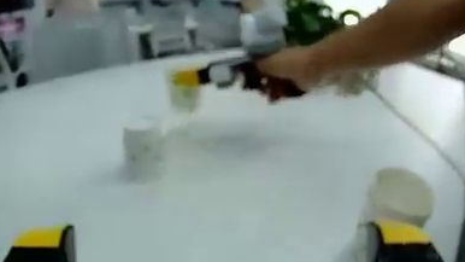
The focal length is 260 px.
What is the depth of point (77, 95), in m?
0.705
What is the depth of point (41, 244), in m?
0.081
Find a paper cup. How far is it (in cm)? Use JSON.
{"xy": [143, 137], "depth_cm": 34.0}
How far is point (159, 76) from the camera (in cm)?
88.9
